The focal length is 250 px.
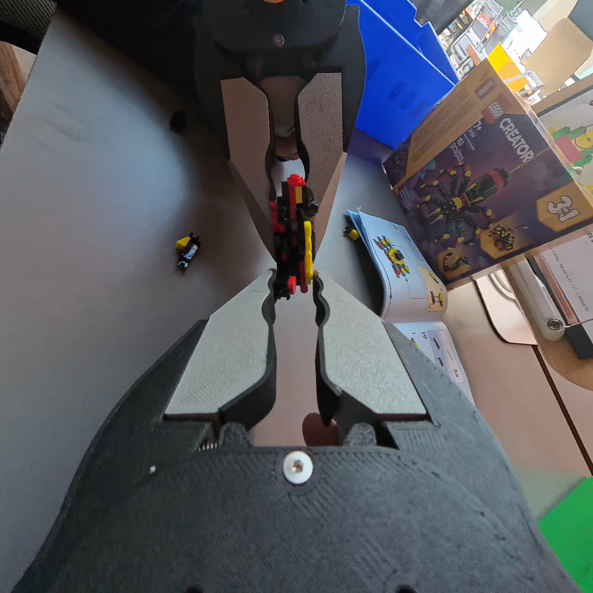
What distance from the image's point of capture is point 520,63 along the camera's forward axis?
158.1 cm

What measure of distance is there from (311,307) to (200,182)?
132 mm

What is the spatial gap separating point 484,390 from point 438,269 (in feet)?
0.474

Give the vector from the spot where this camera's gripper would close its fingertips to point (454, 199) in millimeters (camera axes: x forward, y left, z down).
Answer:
(130, -181, -97)

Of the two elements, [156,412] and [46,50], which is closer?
[156,412]

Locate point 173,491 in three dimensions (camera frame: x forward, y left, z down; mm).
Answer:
(46, 23, 36)

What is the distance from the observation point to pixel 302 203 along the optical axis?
0.127 meters

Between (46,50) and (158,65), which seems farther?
(158,65)

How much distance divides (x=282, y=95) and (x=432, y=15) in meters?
1.543

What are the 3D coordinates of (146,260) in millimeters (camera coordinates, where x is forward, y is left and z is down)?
(154, 92, -22)

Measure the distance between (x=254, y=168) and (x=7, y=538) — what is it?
7.45 inches

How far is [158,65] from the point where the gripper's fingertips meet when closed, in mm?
218

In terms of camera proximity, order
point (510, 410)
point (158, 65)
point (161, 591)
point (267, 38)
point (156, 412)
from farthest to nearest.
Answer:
point (510, 410)
point (158, 65)
point (267, 38)
point (156, 412)
point (161, 591)

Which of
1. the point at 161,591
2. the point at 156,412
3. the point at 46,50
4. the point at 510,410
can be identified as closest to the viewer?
the point at 161,591

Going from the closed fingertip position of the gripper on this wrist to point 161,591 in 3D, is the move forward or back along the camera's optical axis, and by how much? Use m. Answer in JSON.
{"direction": "back", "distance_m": 0.117}

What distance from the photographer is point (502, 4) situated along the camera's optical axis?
3.603 meters

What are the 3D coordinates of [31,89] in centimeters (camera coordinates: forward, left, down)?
(15.8, 16.9, -13.2)

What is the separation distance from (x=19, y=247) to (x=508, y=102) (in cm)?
39.6

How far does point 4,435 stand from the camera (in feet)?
0.331

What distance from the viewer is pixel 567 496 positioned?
0.267 m

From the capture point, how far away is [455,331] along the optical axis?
292 millimetres

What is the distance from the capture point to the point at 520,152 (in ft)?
0.766

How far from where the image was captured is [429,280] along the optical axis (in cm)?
26.8

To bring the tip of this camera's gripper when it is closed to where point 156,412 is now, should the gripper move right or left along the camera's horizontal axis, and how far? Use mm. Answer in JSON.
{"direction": "left", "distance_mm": 35}

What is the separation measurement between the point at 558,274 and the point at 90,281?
16.60 inches

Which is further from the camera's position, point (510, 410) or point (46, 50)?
point (510, 410)

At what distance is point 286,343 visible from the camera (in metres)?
0.179
